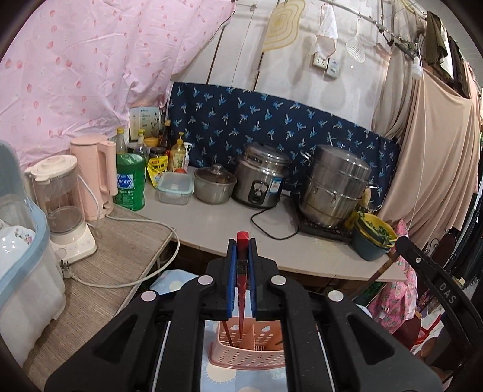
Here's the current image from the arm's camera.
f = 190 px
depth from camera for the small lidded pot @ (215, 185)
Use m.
0.743 meters
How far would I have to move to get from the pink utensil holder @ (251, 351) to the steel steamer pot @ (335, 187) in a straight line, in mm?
630 millimeters
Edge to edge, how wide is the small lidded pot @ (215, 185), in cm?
17.2 centimeters
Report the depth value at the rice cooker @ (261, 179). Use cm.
76.8 centimeters
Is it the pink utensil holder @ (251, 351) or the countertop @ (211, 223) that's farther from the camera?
the countertop
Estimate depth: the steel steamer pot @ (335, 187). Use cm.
65.6 centimeters
